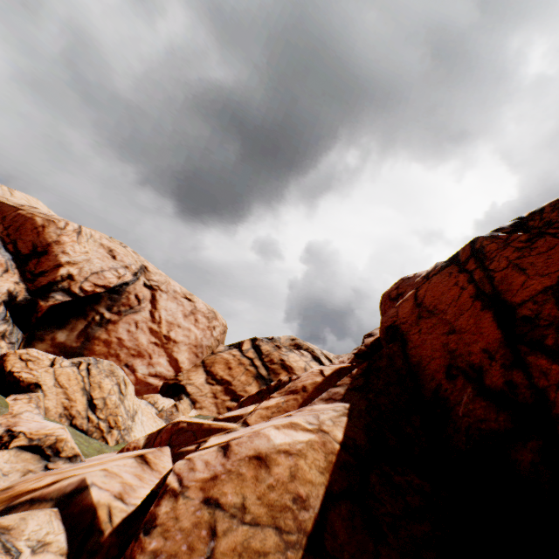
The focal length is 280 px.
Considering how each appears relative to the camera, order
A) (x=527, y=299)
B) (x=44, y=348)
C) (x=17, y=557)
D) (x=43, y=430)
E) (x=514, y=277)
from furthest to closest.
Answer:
(x=44, y=348), (x=43, y=430), (x=514, y=277), (x=527, y=299), (x=17, y=557)

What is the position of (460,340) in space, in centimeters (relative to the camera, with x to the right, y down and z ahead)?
(698, 234, 1076)

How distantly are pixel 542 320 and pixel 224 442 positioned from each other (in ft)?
33.4

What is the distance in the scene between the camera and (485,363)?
374 inches

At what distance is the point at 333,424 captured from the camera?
8.30 m

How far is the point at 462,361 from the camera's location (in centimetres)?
1027

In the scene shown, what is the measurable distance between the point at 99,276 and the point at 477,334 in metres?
33.2

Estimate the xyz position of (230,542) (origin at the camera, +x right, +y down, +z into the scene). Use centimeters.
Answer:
(-90, 480, 510)

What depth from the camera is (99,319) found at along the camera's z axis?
3027 cm

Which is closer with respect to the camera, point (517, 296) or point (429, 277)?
point (517, 296)

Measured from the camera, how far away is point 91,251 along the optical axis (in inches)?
1187

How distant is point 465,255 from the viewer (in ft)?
43.0

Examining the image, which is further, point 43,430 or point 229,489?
point 43,430

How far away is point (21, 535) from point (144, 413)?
17372 millimetres

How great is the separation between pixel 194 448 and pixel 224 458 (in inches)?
230

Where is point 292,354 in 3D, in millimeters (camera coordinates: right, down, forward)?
(1739, 10253, 38375)

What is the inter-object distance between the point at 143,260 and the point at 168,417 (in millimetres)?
21780

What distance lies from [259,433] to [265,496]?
1.47m

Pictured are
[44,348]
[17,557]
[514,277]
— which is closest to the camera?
[17,557]

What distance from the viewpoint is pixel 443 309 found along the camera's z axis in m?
12.2

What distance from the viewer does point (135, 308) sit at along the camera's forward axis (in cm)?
3303

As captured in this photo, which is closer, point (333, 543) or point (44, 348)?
point (333, 543)

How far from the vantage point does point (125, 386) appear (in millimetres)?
21453
